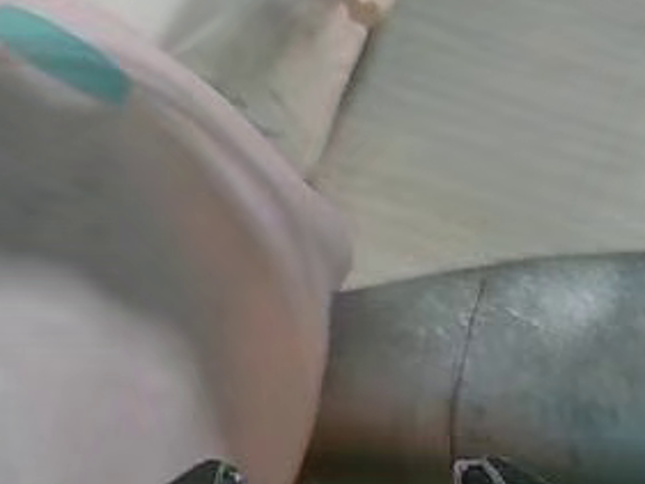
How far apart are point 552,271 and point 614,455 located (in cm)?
5.9

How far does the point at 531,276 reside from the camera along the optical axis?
0.277 m

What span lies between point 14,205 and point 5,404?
43 millimetres

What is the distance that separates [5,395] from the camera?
157 millimetres

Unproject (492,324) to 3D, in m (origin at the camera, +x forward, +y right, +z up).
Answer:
(0.268, 0.048, -0.024)

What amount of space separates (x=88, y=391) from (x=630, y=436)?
0.470ft

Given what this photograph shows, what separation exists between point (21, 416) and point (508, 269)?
168mm

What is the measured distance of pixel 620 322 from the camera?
0.256 m

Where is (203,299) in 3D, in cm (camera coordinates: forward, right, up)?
(20.4, -2.6, -1.3)

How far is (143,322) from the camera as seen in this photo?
185mm

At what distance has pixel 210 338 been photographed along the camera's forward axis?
0.202m

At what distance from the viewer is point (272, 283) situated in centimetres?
23.2

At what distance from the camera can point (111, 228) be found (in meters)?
0.192

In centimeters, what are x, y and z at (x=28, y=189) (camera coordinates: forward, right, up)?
(18.5, -5.8, 1.0)

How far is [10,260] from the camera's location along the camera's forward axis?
173 mm

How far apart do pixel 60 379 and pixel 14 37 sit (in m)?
0.091

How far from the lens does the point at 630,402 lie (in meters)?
0.243
